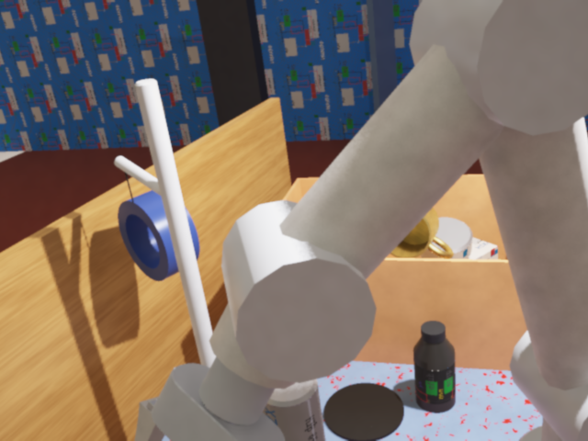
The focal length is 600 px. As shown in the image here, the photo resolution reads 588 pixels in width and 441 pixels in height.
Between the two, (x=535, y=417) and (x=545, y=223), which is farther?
(x=535, y=417)

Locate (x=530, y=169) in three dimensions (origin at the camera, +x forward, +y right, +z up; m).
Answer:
(0.424, 0.169, 0.036)

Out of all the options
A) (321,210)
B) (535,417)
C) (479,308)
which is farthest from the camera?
(479,308)

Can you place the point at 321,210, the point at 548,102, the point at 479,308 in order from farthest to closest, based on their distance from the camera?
the point at 479,308 > the point at 321,210 > the point at 548,102

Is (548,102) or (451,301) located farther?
(451,301)

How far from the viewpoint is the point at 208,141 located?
104.1cm

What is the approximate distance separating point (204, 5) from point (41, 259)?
1808mm

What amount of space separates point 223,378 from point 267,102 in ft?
2.783

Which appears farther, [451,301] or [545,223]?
[451,301]

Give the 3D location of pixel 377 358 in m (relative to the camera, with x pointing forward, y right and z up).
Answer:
(0.860, 0.120, -0.199)

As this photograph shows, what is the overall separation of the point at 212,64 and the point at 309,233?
2.116 m

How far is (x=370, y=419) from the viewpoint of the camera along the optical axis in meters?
0.758

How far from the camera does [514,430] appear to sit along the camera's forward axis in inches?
28.16

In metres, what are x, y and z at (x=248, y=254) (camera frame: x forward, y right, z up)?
(0.445, -0.034, -0.025)

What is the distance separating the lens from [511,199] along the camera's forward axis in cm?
44.9

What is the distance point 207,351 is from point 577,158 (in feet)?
1.624

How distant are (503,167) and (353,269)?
13.5 cm

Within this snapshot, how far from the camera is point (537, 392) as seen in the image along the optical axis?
569mm

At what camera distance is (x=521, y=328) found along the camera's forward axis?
0.777 m

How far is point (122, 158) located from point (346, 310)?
40.7 cm

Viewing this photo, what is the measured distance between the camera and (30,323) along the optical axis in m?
0.735

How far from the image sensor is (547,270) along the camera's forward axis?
46.8cm

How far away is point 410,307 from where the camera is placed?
807 mm
